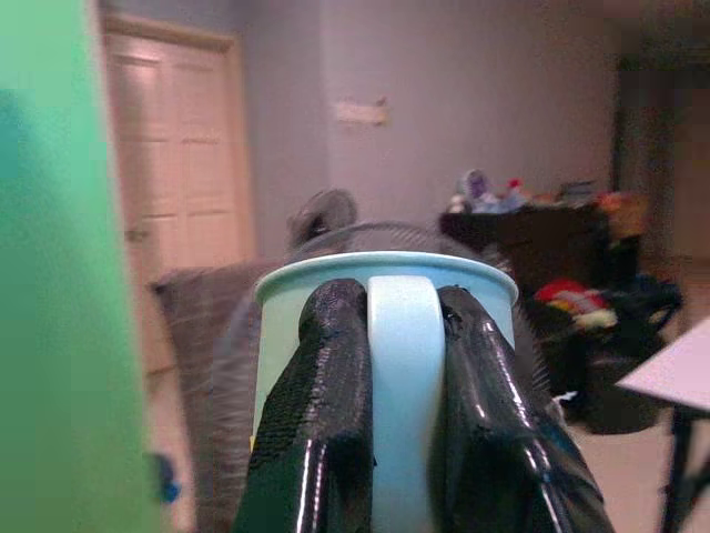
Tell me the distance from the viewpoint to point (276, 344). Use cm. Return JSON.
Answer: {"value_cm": 10.4}
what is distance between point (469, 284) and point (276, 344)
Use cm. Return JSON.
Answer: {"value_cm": 4.8}
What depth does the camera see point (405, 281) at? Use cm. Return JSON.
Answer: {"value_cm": 8.5}
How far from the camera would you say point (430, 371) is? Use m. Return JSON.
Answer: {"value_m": 0.073}
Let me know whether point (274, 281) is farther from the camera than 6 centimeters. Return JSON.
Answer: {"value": true}
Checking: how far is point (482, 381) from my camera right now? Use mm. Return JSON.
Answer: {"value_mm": 63}
